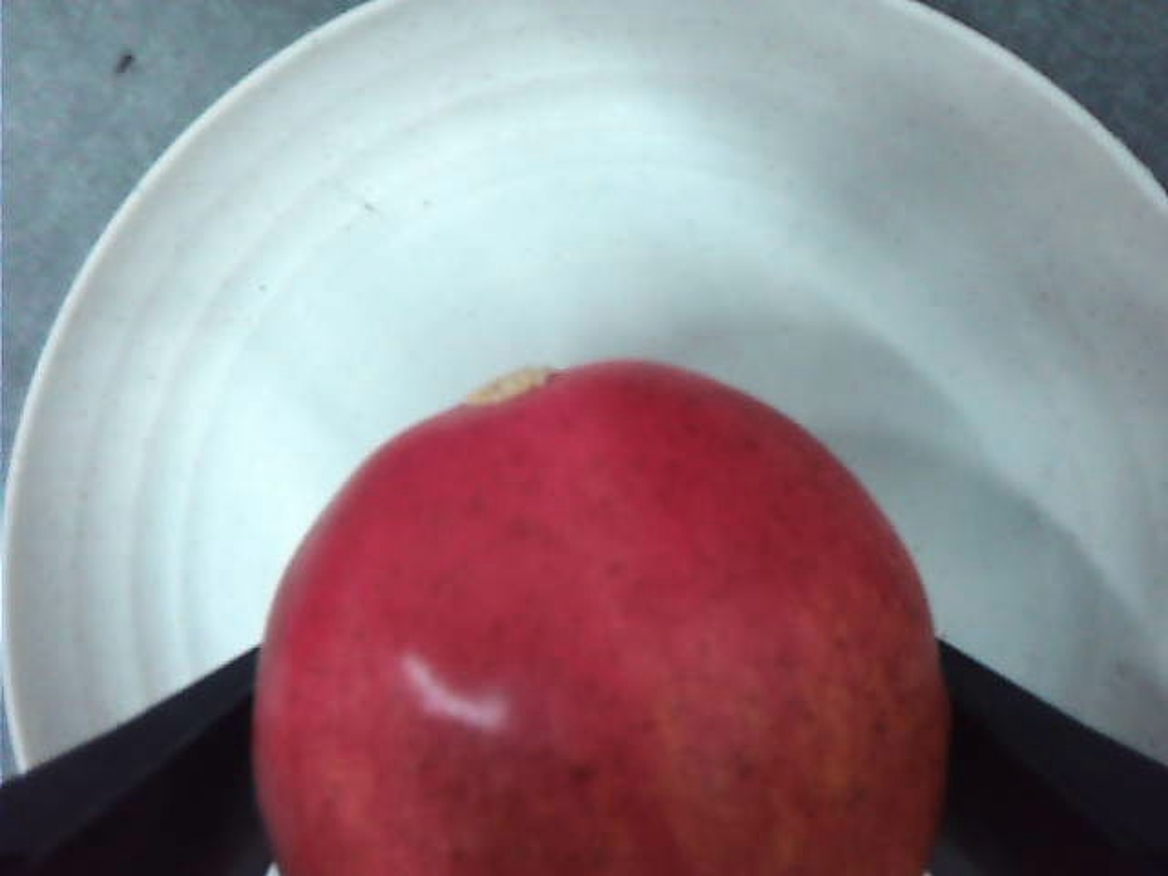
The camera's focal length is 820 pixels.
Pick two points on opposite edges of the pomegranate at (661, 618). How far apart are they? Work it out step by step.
Physical span ≈ 6.9 cm
Edge pixels: (271, 618), (929, 618)
Span in the image = 929 - 271 = 658 px
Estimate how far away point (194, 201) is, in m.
0.140
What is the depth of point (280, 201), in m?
0.148
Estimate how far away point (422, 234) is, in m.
0.155
